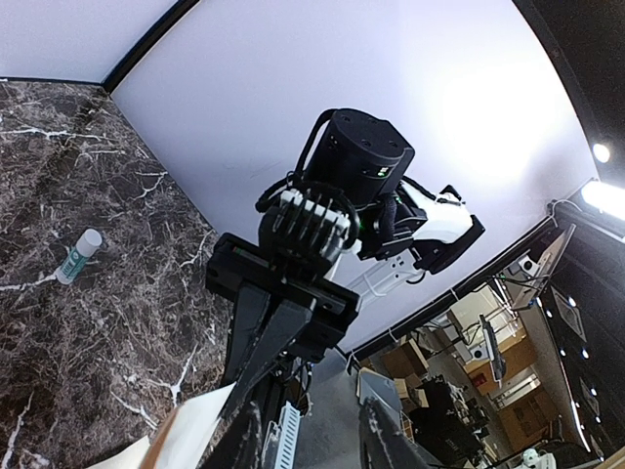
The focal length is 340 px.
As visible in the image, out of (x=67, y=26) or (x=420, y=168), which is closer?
(x=67, y=26)

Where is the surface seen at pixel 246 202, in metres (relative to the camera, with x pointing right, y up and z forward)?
(-0.141, 0.081, 0.809)

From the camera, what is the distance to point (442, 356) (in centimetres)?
418.9

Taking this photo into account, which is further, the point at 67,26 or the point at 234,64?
the point at 234,64

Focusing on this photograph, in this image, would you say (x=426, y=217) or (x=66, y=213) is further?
(x=66, y=213)

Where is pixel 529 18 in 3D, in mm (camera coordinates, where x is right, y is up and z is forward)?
(1645, 1590, 1697)

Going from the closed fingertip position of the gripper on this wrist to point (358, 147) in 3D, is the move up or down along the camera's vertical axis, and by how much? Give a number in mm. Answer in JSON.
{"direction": "up", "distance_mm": 110}

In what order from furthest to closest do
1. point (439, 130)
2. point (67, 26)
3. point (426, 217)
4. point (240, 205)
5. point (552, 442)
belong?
1. point (552, 442)
2. point (240, 205)
3. point (439, 130)
4. point (67, 26)
5. point (426, 217)

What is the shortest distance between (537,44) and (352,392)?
1027mm

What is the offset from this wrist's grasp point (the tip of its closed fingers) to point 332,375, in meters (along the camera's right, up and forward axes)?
(0.068, -0.295, 0.696)

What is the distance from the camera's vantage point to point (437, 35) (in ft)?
2.104

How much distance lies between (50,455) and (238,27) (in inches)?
33.74

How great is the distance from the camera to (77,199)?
1.431 ft

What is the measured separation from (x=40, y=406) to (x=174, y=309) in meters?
0.278

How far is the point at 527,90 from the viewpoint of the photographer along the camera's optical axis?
646 mm

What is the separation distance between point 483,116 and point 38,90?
37.77 inches

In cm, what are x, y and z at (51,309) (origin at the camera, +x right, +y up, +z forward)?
(-29.3, -8.5, 30.5)

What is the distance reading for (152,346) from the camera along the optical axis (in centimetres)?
41.1

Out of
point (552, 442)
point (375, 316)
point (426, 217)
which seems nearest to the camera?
point (426, 217)

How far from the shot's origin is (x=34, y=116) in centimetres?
42.2

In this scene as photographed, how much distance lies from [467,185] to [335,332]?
0.671m

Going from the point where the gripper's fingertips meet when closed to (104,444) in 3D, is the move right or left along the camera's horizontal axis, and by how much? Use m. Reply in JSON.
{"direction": "left", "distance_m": 0.211}

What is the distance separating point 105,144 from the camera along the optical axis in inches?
22.69

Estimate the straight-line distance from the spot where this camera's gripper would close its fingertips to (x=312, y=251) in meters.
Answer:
0.063

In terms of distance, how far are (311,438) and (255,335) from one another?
1.623 feet

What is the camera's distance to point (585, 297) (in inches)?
138.12

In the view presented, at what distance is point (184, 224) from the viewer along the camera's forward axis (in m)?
0.664
